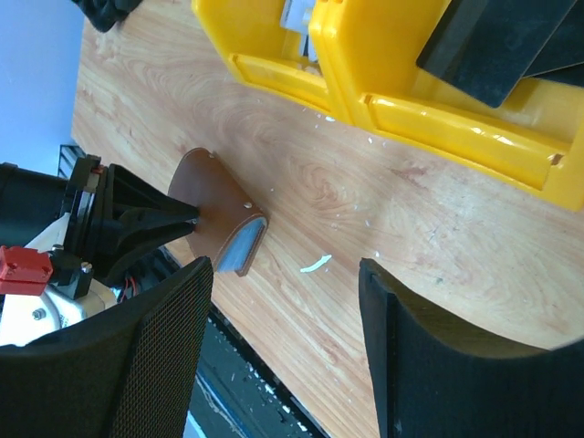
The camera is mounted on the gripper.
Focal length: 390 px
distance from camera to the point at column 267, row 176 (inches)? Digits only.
13

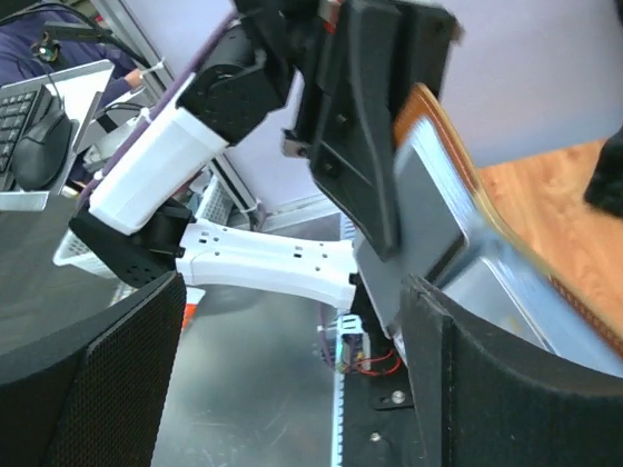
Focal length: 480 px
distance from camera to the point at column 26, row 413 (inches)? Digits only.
3

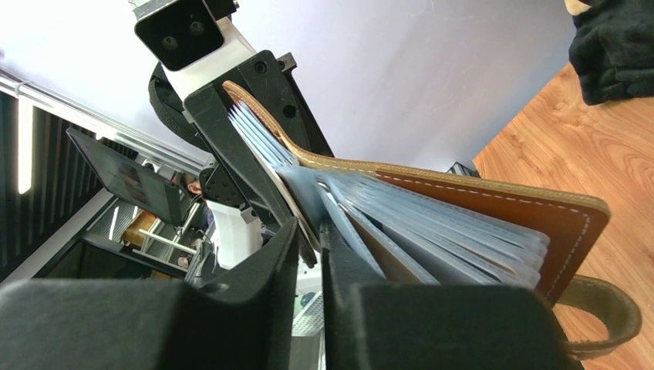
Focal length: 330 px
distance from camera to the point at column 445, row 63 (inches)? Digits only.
23

